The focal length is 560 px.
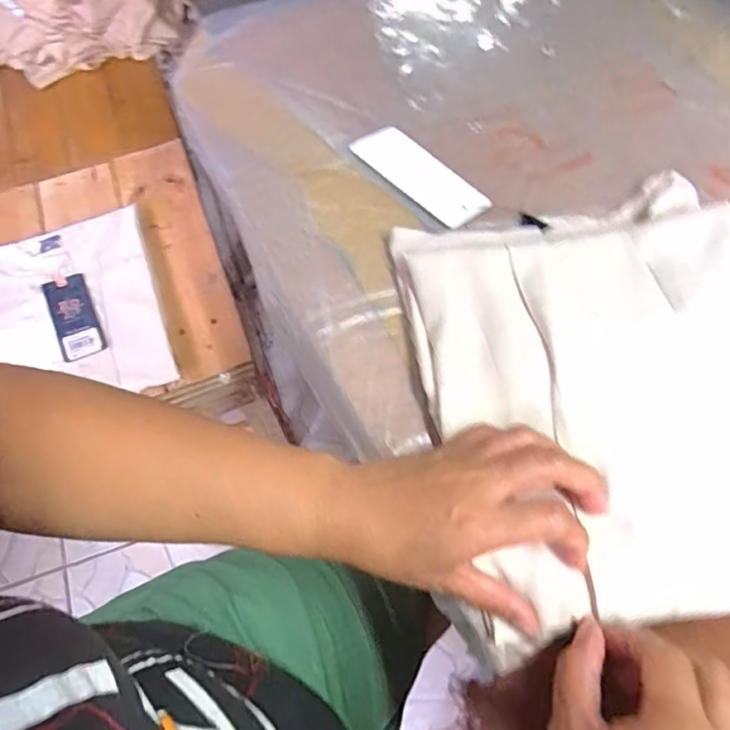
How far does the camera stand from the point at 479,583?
284 millimetres

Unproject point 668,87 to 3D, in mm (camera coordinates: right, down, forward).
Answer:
(257, -235, 477)

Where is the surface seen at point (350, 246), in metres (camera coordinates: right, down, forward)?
(-0.011, -0.089, 0.423)

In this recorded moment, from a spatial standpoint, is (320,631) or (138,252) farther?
(138,252)

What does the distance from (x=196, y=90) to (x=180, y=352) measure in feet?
0.88

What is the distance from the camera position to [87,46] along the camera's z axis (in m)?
0.81

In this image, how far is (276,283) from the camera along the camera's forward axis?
41.5 cm

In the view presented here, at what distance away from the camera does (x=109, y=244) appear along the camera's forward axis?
66.4 cm

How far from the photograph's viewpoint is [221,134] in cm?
48.4

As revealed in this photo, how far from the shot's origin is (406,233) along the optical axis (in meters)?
0.41

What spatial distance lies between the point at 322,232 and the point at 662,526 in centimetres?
29.7

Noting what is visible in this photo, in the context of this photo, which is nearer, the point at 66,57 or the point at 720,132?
the point at 720,132

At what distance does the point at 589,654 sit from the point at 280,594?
0.791 feet

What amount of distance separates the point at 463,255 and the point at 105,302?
44.4 centimetres

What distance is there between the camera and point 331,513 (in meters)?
0.28

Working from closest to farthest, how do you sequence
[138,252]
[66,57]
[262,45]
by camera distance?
[262,45] < [138,252] < [66,57]

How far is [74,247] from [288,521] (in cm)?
53.4

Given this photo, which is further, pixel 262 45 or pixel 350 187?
pixel 262 45

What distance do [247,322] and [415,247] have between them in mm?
820

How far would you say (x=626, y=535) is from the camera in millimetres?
296

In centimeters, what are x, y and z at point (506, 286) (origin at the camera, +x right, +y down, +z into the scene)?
(9.2, -5.1, 36.3)

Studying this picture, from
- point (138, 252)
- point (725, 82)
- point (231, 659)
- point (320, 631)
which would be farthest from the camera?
point (138, 252)

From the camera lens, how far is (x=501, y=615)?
287 millimetres
